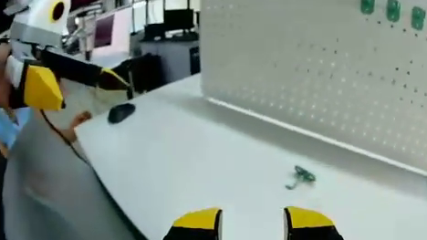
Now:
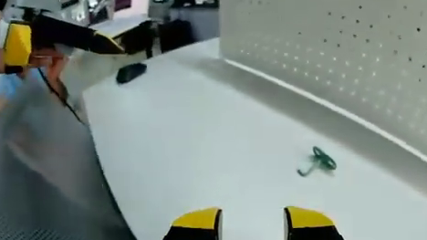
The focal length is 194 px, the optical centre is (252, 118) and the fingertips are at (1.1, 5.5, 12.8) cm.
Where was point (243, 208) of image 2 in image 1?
[238, 219]
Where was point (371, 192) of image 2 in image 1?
[348, 195]
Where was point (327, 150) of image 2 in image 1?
[307, 167]
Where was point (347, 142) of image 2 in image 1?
[323, 160]
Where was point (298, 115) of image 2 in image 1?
[278, 142]
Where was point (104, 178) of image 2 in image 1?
[118, 207]
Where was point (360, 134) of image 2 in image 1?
[333, 152]
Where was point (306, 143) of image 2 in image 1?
[287, 164]
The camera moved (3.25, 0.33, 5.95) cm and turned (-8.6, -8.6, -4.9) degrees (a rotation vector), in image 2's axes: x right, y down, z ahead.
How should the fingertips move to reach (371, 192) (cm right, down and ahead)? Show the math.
Match in image 1: (348, 195)
Lens distortion: too large to triangulate
Depth ≈ 21.4 cm
Right of the camera ≈ 16.2 cm
Down from the camera ≈ 10.0 cm
From the fingertips = (right, down, depth) - fingertips = (16.2, 10.0, 21.4) - (1.1, 5.5, 12.8) = (15.1, 4.5, 8.6) cm
Between the fingers? no
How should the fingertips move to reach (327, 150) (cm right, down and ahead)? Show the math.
Match in image 1: (307, 167)
Lens distortion: small
With the camera's turn undone = (307, 167) rotated by (8.6, 8.6, 4.9) degrees = (335, 145)
Shift in x = 335 - 327 = 8 px, too small to triangulate
Depth ≈ 27.6 cm
Right of the camera ≈ 11.4 cm
Down from the camera ≈ 4.8 cm
From the fingertips = (right, down, depth) - fingertips = (11.4, 4.8, 27.6) - (1.1, 5.5, 12.8) = (10.3, -0.7, 14.8) cm
Between the fingers? no
